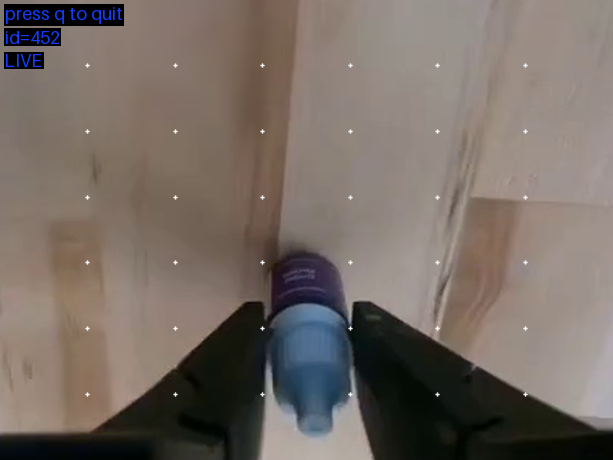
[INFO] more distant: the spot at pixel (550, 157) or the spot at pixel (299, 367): spot at pixel (550, 157)
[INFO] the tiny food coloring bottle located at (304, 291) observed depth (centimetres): 10.7
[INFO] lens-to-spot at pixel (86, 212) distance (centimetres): 11.7
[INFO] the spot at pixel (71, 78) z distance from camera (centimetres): 10.5
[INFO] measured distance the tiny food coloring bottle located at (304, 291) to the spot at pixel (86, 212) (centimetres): 5.4
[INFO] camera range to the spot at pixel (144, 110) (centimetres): 10.9
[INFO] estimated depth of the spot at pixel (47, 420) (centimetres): 13.9
